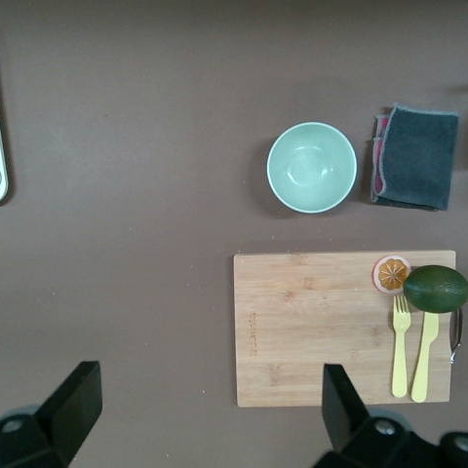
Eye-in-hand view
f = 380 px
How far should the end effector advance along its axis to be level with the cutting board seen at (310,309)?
38.9 centimetres
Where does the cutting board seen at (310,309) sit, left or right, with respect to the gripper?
right
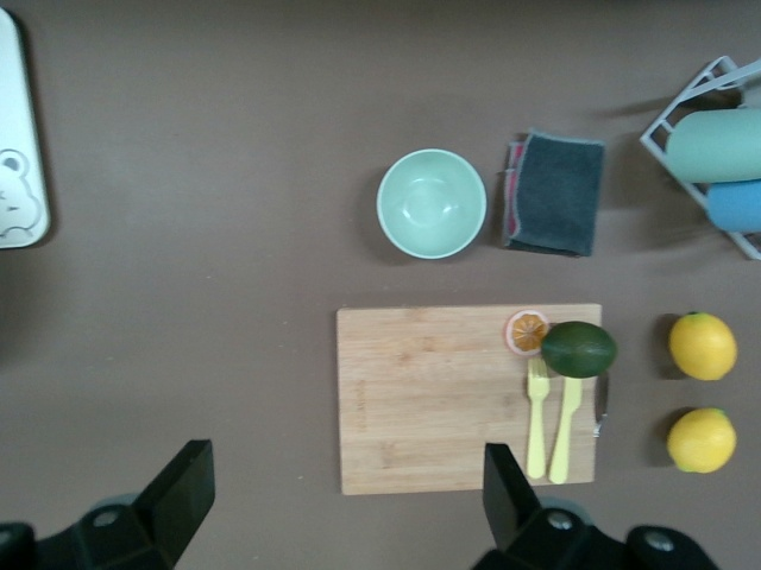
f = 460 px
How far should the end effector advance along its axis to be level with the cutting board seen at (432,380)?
39.5 centimetres
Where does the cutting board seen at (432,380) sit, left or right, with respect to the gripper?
right
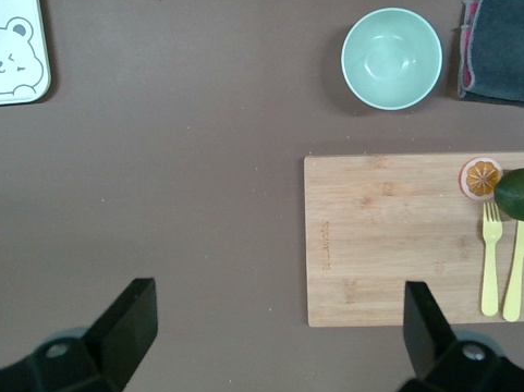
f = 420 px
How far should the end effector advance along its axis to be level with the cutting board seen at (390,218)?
38.9 centimetres
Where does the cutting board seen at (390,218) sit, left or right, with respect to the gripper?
right
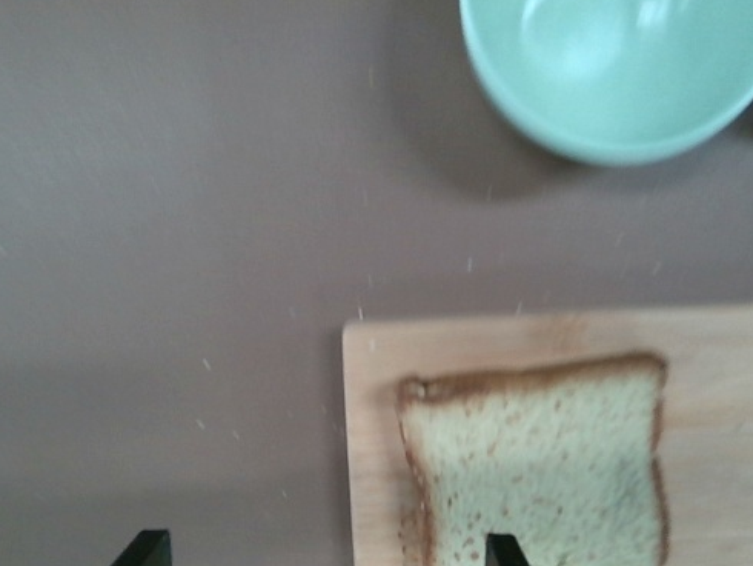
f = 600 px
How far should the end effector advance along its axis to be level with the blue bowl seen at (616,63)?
10.1 centimetres
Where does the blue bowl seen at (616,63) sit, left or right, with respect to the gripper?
right
